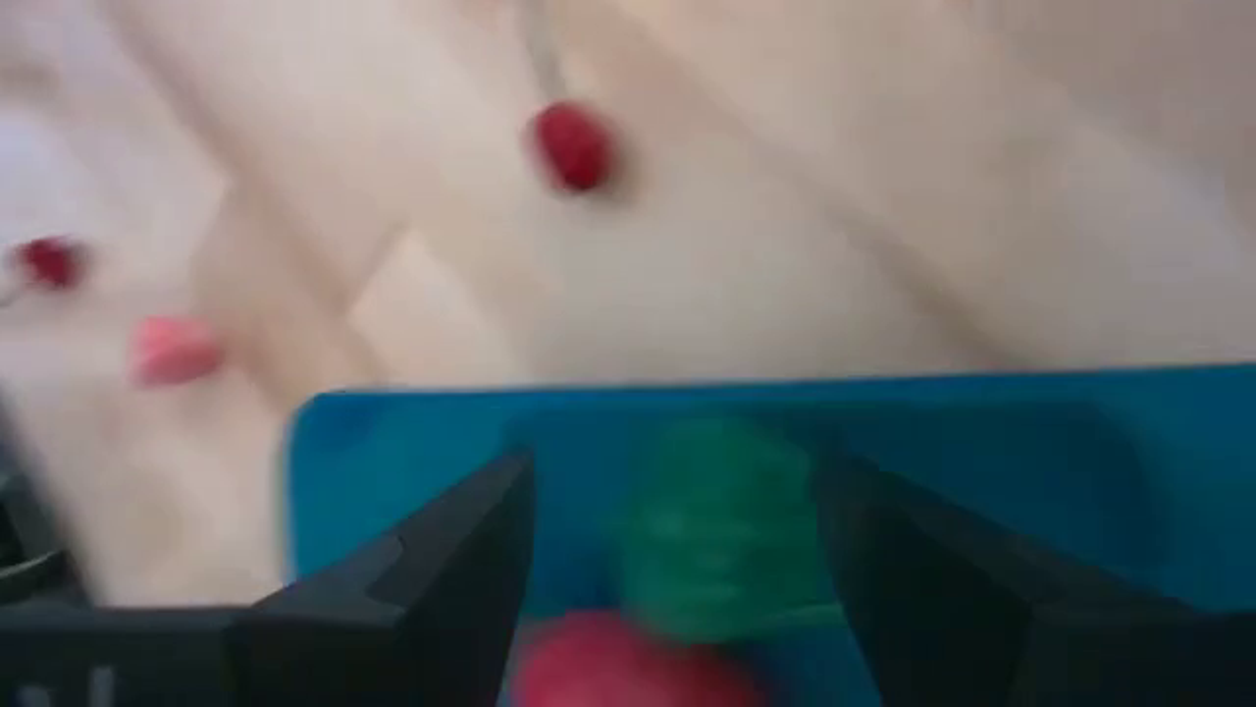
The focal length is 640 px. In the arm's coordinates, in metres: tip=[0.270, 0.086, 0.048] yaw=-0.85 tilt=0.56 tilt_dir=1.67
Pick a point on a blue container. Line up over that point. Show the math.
Blue container: pixel (1101, 460)
Spot straight below the gripper: (726, 441)
Error right in the image ≈ 0.068 m
Error up in the image ≈ -0.003 m
Image right, in the arm's axes = (cos(yaw), sin(yaw)) = (cos(-0.85), sin(-0.85)) = (0.660, -0.751)
Image up, in the arm's axes = (-sin(yaw), cos(yaw)) = (0.751, 0.660)
Move = error right × image right + error up × image up = 0.068 × (0.660, -0.751) + (-0.003) × (0.751, 0.660) = (0.043, -0.053) m
New position = tip + move = (0.270, 0.086) + (0.043, -0.053) = (0.313, 0.033) m
Length of the move = √(0.043² + (-0.053)²) = 0.068 m
Lined up to begin with (within 0.02 m)? 0.068 ≥ 0.02, so no
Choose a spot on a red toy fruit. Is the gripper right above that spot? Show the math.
Red toy fruit: pixel (595, 664)
Spot straight below the gripper: (726, 441)
Error right in the image ≈ -0.028 m
Error up in the image ≈ -0.051 m
Image right, in the arm's axes = (cos(yaw), sin(yaw)) = (cos(-0.85), sin(-0.85)) = (0.660, -0.751)
Image up, in the arm's axes = (-sin(yaw), cos(yaw)) = (0.751, 0.660)
Move = error right × image right + error up × image up = -0.028 × (0.660, -0.751) + (-0.051) × (0.751, 0.660) = (-0.057, -0.013) m
New position = tip + move = (0.270, 0.086) + (-0.057, -0.013) = (0.213, 0.073) m
Length of the move = √((-0.057)² + (-0.013)²) = 0.058 m
Lined up (within 0.02 m)? 0.058 ≥ 0.02, so no
